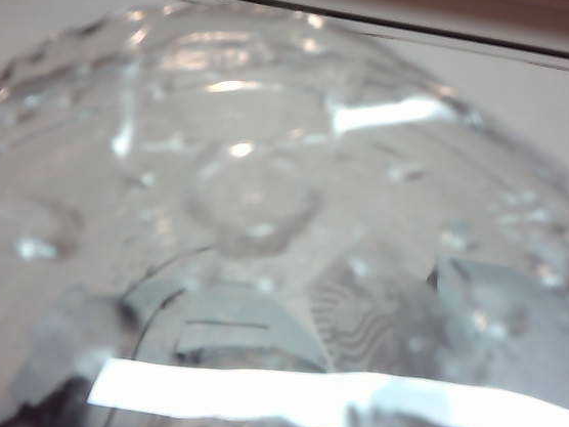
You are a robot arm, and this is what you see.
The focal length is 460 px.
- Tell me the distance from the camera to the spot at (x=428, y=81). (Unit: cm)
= 29.5
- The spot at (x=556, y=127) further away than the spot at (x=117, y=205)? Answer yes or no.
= yes
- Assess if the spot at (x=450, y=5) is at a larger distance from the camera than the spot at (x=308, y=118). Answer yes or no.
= yes
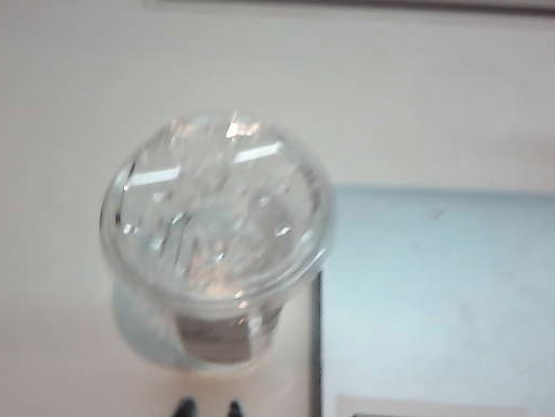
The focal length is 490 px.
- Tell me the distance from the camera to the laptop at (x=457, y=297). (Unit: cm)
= 26.7
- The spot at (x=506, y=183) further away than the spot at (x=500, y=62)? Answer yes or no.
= no
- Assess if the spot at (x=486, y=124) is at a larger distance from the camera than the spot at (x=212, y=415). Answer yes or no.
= yes
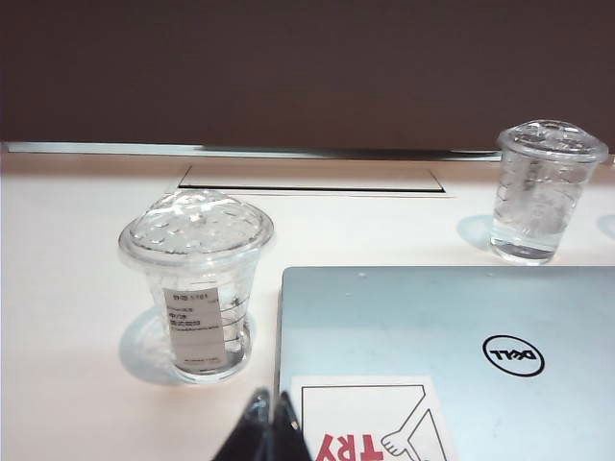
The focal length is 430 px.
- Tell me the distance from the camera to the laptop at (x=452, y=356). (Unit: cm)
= 30.4
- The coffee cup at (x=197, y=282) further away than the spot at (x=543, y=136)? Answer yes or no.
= no
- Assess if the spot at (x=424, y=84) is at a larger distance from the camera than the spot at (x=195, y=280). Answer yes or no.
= yes
